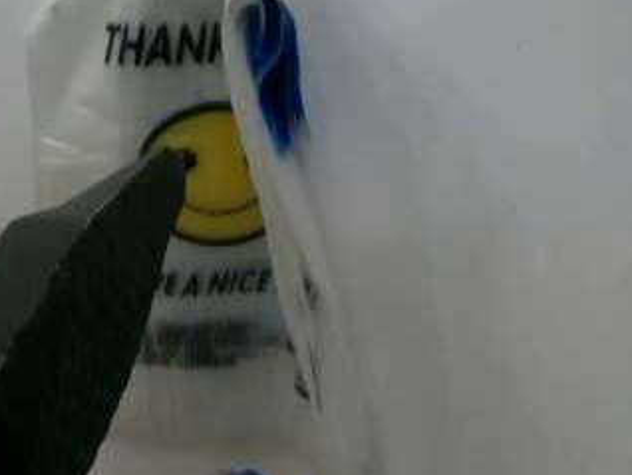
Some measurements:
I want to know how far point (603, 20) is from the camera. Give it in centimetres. Around 47.4 cm.
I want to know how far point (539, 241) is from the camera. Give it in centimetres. Around 52.6 cm.
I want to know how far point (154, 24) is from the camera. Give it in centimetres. Around 50.3 cm.
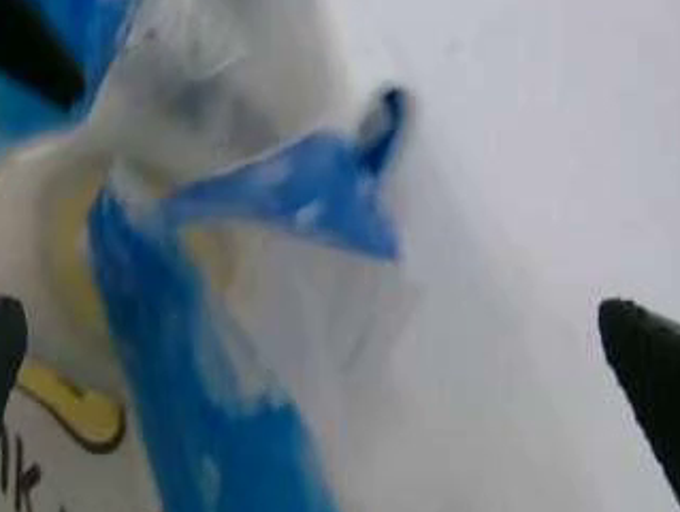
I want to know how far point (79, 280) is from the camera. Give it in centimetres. Around 39.8 cm.
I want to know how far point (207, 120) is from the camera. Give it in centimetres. Around 37.9 cm.
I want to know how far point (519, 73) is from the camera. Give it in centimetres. Around 36.5 cm.
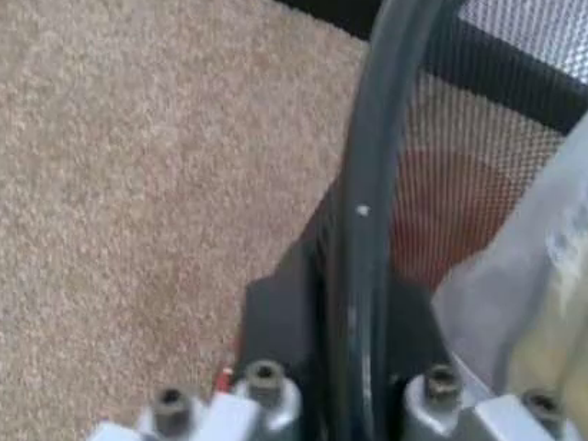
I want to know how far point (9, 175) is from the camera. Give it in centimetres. Around 30.4 cm.
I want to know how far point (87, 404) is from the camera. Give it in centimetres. Around 28.2 cm.
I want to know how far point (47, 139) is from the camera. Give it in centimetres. Around 31.9 cm.
